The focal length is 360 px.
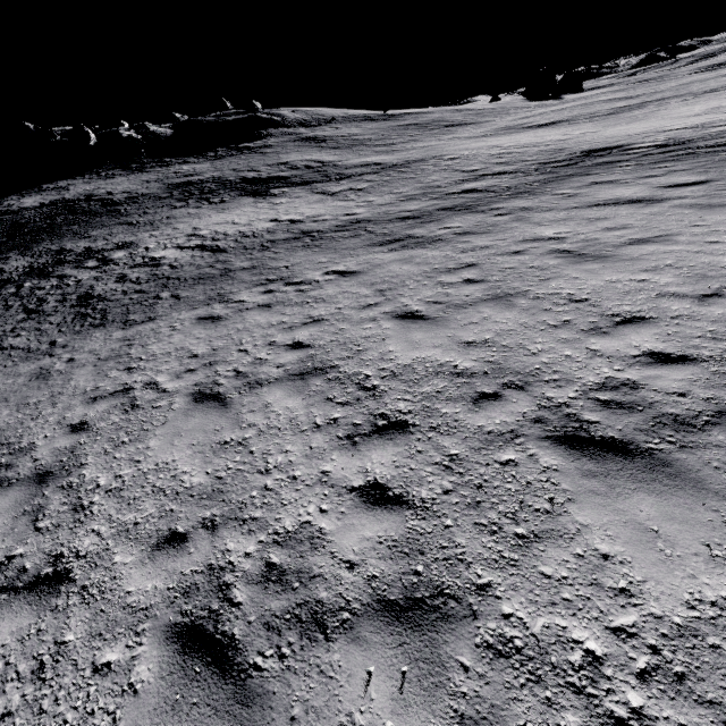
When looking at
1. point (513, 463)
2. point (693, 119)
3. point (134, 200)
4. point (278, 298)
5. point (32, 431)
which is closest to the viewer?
point (513, 463)

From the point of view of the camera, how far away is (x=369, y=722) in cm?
241

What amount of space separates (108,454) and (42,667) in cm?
296

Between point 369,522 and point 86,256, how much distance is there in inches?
918

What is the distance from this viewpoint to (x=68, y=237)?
79.8 feet

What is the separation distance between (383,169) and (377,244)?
1809 centimetres

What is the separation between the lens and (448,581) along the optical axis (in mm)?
3029

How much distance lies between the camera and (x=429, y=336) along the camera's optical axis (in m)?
6.50

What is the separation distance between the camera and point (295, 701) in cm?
259

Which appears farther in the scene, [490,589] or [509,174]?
[509,174]

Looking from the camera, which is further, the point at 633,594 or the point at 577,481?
the point at 577,481

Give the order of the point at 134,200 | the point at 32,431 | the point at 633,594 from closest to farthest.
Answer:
1. the point at 633,594
2. the point at 32,431
3. the point at 134,200

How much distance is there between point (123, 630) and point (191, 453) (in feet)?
7.30

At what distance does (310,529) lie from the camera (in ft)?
12.2

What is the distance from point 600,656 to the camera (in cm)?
244

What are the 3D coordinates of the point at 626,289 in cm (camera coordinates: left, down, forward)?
(-464, -129, 639)

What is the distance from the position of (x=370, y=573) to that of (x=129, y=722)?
204 cm

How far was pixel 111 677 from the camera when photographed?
2979 millimetres

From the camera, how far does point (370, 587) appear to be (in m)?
3.13

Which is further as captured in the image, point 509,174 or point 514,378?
point 509,174

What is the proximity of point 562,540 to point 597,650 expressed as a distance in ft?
2.57

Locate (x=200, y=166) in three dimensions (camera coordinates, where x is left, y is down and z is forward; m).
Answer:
(17.85, -21.59, 39.81)

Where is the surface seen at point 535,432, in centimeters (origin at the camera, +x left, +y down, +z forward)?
(-198, 80, 415)
